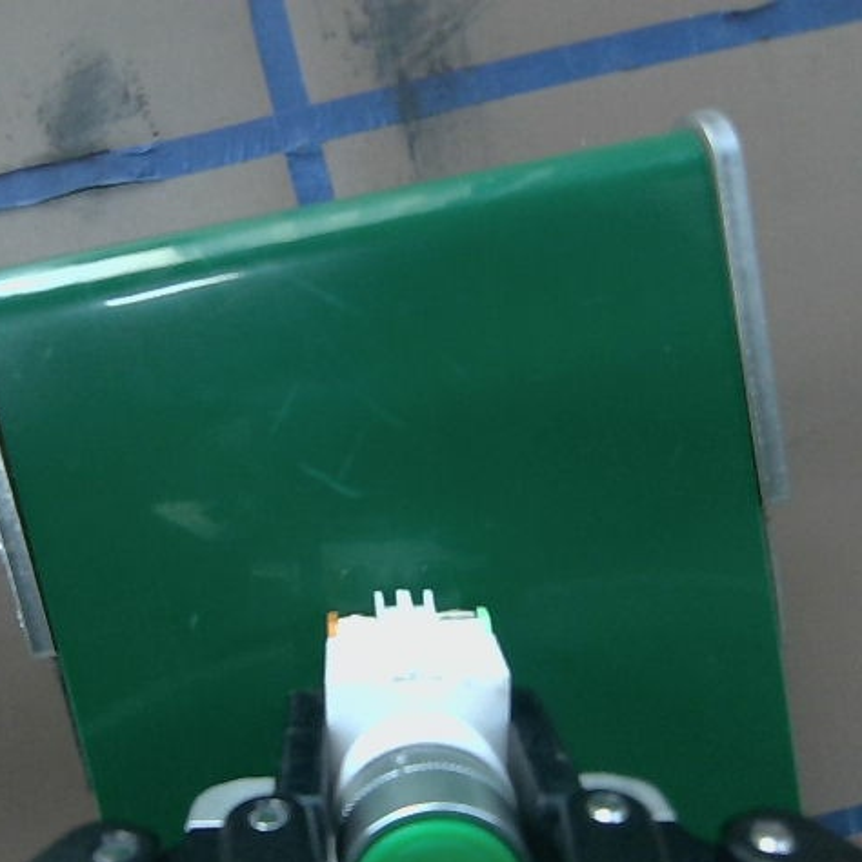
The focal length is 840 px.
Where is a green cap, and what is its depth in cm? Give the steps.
Position in the image: (439, 844)
Endpoints: (371, 844), (506, 844)
Size in the image = 506 - 371 = 135 px
True size ≈ 1.8 cm
Distance = focal length * true size / size in the image = 840 * 1.8 / 135 = 11.2 cm
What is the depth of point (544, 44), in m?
0.23
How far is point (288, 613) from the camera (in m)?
0.18
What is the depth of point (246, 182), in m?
0.23
